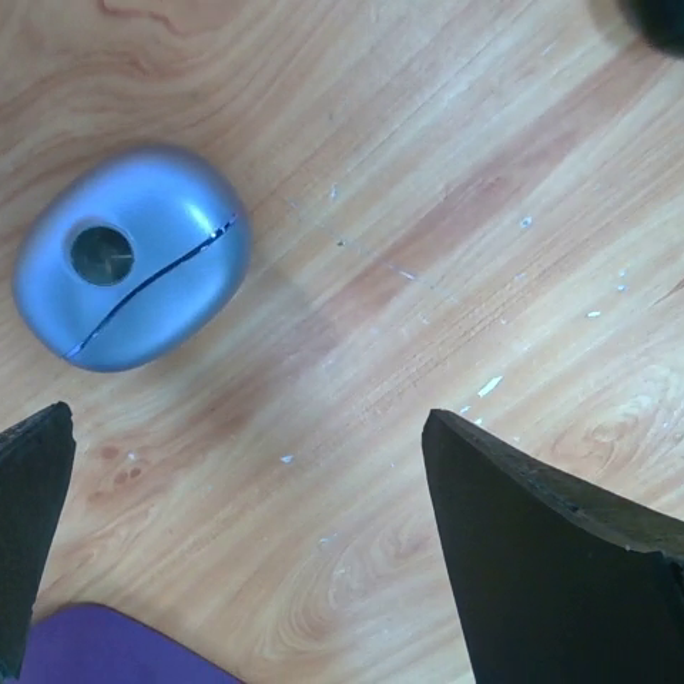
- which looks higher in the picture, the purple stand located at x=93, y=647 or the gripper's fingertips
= the gripper's fingertips
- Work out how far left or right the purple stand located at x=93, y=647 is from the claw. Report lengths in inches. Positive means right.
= -2.2
